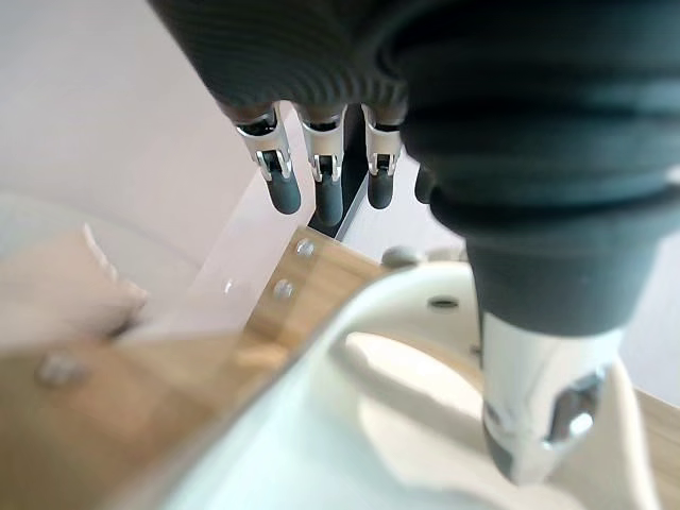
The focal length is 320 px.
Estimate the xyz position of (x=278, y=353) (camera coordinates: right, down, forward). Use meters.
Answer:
(-0.035, 0.044, 0.159)

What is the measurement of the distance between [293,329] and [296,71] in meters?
0.12

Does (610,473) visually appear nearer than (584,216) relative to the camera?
No

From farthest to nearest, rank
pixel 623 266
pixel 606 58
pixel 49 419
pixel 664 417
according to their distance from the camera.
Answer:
pixel 664 417 → pixel 49 419 → pixel 623 266 → pixel 606 58

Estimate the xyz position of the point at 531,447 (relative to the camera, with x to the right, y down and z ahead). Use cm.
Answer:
(5.8, 5.9, 10.3)

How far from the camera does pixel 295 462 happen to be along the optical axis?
0.14m

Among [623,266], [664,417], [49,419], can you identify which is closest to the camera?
[623,266]

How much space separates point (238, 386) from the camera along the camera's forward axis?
14.9cm

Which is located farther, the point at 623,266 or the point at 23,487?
the point at 23,487

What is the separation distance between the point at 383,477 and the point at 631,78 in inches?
6.18

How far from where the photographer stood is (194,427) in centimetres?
13.4

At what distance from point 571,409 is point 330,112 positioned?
10.4cm

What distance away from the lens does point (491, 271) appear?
0.06 meters

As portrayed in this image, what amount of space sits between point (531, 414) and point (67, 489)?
0.16m

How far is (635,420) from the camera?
14.6cm

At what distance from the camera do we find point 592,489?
14.3 cm

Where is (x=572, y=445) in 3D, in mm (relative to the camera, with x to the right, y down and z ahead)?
(69, 57, 100)

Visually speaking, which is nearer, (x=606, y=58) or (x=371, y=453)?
(x=606, y=58)

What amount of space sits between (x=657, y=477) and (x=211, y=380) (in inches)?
7.81

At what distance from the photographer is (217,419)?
0.14 m

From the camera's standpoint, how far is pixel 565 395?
0.264 ft

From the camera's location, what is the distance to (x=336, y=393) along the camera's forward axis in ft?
0.51

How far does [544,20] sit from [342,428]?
0.15 meters
